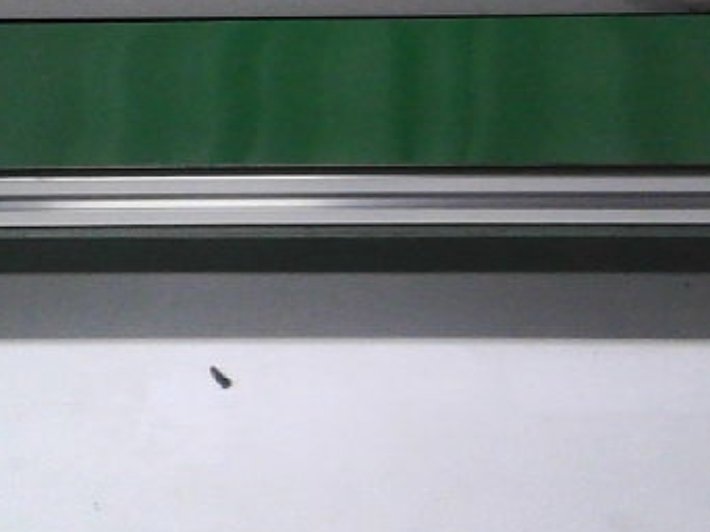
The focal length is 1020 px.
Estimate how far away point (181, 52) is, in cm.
46.2
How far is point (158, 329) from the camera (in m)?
0.39
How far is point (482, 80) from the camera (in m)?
0.43
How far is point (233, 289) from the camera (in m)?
0.41
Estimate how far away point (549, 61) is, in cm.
44.2
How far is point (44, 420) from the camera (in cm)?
34.5
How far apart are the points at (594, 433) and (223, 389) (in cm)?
12.6
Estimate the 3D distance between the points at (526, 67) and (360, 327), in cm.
13.3
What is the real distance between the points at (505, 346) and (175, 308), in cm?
12.8
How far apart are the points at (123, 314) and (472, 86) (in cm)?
16.7
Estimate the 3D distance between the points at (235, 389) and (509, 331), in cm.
10.4
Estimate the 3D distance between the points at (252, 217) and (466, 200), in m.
0.08
